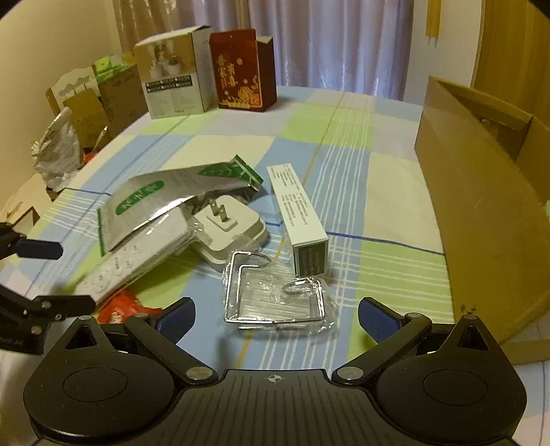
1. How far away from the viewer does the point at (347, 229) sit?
25.1cm.
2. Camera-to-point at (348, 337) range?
17.5cm.
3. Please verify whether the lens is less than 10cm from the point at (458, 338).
Yes.
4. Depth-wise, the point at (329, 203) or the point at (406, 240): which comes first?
The point at (406, 240).
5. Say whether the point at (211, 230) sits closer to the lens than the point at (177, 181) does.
Yes.
